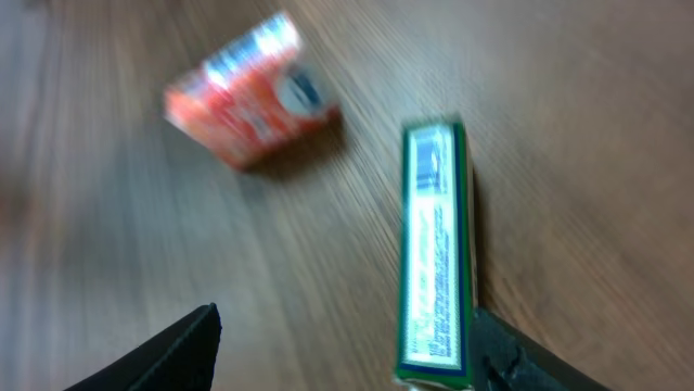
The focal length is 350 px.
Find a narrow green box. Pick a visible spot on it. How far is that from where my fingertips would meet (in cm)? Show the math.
Where the fingertips would meet: pixel (342, 323), depth ~ 9.5 cm
Narrow green box: pixel (437, 262), depth ~ 12.0 cm
Ahead = object depth - fingertip depth = 12.0 - 9.5 = 2.5 cm
Right of the fingertips ~ 3.2 cm
Down from the fingertips ~ -1.2 cm
Distance = sqrt(ahead**2 + right**2 + down**2) = sqrt(2.5**2 + 3.2**2 + (-1.2)**2) = 4.2 cm
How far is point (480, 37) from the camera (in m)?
0.187
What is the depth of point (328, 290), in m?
0.164
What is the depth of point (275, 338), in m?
0.164
